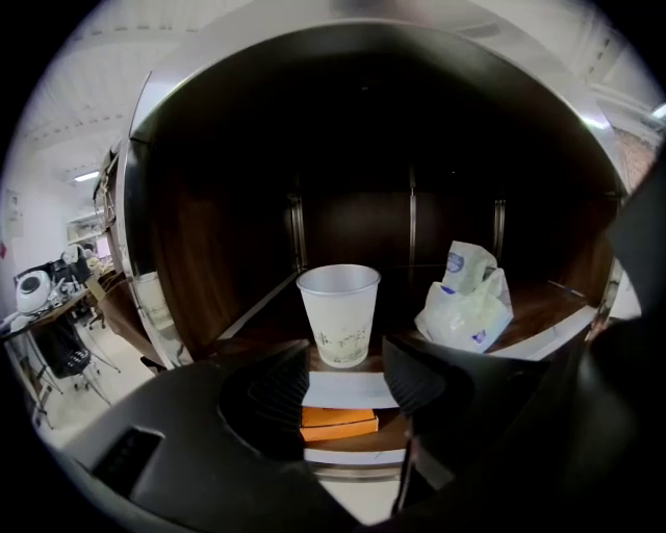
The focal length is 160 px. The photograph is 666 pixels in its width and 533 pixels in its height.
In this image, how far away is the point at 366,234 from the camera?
428 millimetres

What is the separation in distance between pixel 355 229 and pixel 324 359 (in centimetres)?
35.0

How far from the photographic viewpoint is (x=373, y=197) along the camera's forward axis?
0.403 metres

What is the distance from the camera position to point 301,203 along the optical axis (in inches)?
16.68

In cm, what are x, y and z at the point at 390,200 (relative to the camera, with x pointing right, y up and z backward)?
(14.2, 17.8, -40.2)

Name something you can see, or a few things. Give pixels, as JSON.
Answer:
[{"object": "dark wooden shelf", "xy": [536, 308]}, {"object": "white paper cup", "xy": [339, 312]}]

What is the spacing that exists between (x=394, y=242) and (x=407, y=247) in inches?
1.60

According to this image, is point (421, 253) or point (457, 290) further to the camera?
point (421, 253)

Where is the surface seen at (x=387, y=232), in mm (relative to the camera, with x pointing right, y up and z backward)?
(136, 91, -423)

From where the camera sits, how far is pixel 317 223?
0.431 meters

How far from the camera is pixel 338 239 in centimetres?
43.6

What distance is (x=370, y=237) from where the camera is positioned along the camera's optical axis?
0.429 meters

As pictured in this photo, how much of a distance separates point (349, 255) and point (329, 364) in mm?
336

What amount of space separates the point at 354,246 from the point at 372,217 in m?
0.094

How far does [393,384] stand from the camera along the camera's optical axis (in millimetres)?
73

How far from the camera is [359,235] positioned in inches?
16.94

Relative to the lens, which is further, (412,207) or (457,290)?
(412,207)

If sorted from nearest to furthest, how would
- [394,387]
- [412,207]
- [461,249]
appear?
[394,387]
[461,249]
[412,207]
